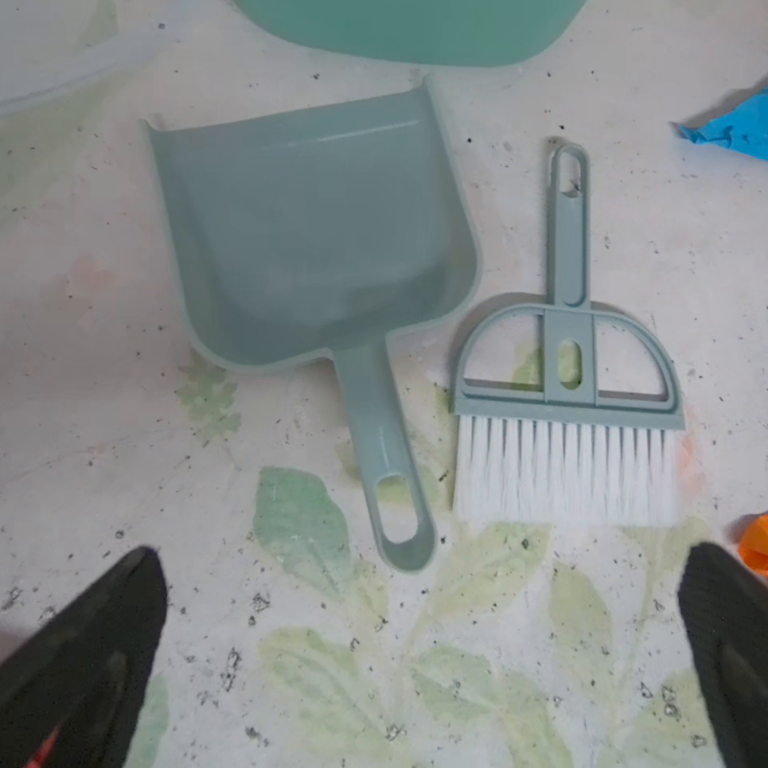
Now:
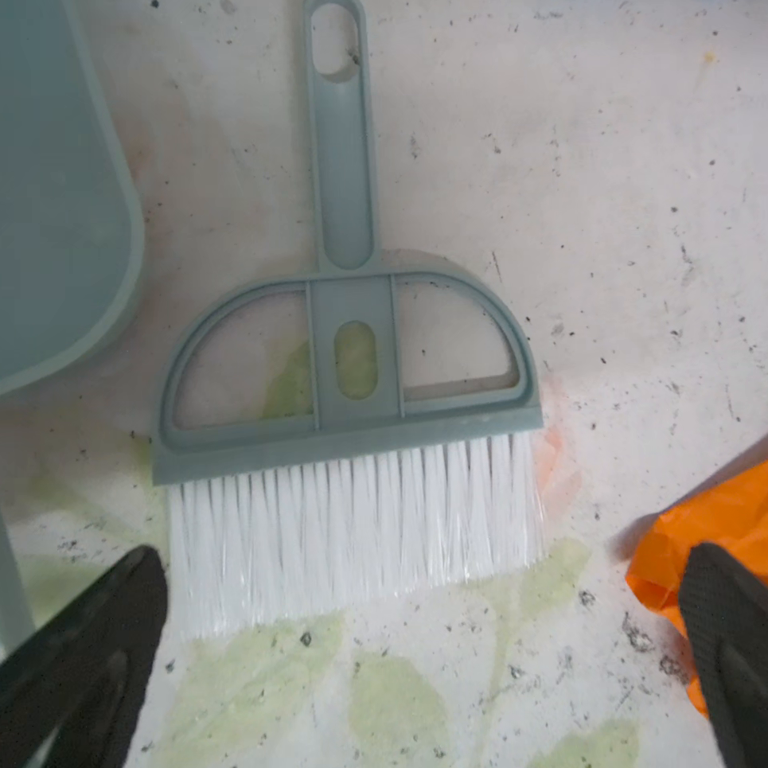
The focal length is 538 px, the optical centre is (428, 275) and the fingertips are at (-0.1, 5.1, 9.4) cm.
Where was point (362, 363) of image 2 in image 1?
[572, 367]
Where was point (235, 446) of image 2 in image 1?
[498, 400]
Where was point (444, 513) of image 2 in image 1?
[619, 475]
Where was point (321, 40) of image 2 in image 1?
[562, 173]
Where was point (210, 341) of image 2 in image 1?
[481, 337]
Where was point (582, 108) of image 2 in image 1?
[710, 234]
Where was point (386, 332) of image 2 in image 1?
[589, 350]
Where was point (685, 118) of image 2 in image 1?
out of view
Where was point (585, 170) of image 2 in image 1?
[710, 273]
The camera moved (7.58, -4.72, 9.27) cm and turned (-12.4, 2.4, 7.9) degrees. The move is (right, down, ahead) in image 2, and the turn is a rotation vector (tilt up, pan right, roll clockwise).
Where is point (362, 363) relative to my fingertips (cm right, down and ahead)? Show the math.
In image 1: (572, 367)
Lens distortion: small
Corrected for the turn = (572, 367) rotated by (12.4, -2.4, -7.9) degrees = (550, 231)
Disparity in x = 550 − 362 = 188 px
Pixels from centre = 550 − 428 = 122 px
Depth = (focal length × move right − pixels from centre × move ahead) / disparity = (538 × 7.58 − 122 × 9.27) / 188 = (4078.04 − 1130.94) / 188 = 2947.1 / 188 = 15.7 cm
Right of the camera ≈ -1.9 cm
Down from the camera ≈ 2.4 cm
Offset = (right, down, depth) − fingertips = (-1.9, 2.4, 15.7) − (-0.1, 5.1, 9.4) = (-1.8, -2.7, 6.3) cm
Would closing now pinch that exact spot? no
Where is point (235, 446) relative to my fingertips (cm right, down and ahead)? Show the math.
In image 1: (498, 400)
Lens distortion: small
Corrected for the turn = (498, 400) rotated by (12.4, -2.4, -7.9) degrees = (482, 273)
Disparity in x = 482 − 235 = 247 px
Pixels from centre = 482 − 428 = 54 px
Depth = (focal length × move right − pixels from centre × move ahead) / disparity = (538 × 7.58 − 54 × 9.27) / 247 = (4078.04 − 500.58) / 247 = 3577.46 / 247 = 14.5 cm
Right of the camera ≈ -5.2 cm
Down from the camera ≈ 4.3 cm
Offset = (right, down, depth) − fingertips = (-5.2, 4.3, 14.5) − (-0.1, 5.1, 9.4) = (-5.1, -0.8, 5.1) cm
Would closing now pinch that exact spot? no
